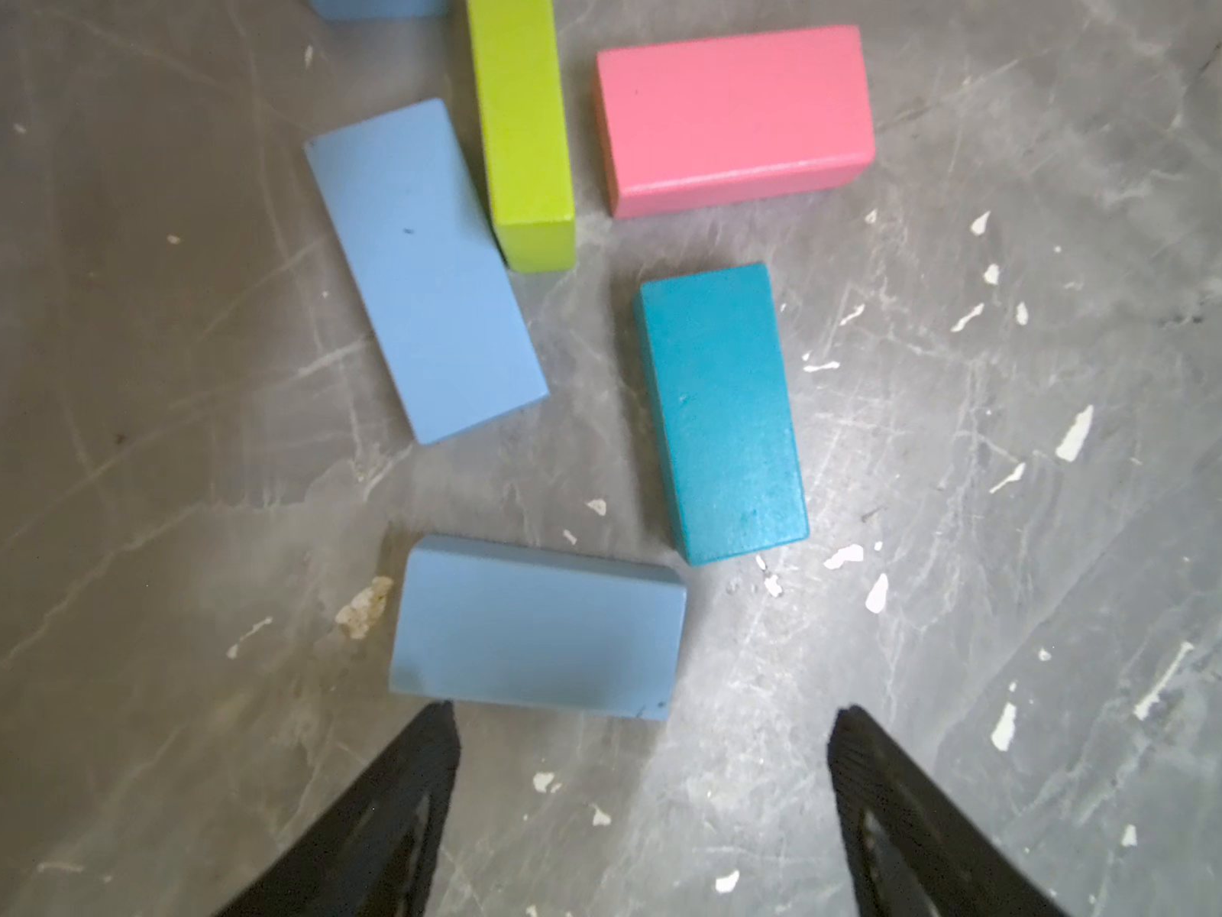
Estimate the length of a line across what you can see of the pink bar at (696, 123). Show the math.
Physical size ≈ 5.9 cm
Edge pixels: (602, 135), (868, 103)
Size in the image = √((868 − 602)² + (135 − 103)²) = 268 px
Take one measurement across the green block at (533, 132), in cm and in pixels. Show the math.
Physical size ≈ 1.4 cm
Edge pixels: (482, 138), (565, 129)
Size in the image = √((565 − 482)² + (138 − 129)²) = 83 px
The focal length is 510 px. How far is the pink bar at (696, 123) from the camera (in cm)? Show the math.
Distance = focal length × physical size ÷ size in the image = 510 × 5.9 ÷ 268 = 11.2 cm
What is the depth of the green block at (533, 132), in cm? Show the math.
Distance = focal length × physical size ÷ size in the image = 510 × 1.4 ÷ 83 = 8.6 cm
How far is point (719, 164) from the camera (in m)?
0.109
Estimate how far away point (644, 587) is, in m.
0.110
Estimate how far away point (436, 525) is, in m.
0.117
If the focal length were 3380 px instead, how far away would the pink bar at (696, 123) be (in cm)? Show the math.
Distance = focal length × physical size ÷ size in the image = 3380 × 5.9 ÷ 268 = 74.4 cm
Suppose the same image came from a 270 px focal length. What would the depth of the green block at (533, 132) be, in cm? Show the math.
Distance = focal length × physical size ÷ size in the image = 270 × 1.4 ÷ 83 = 4.6 cm
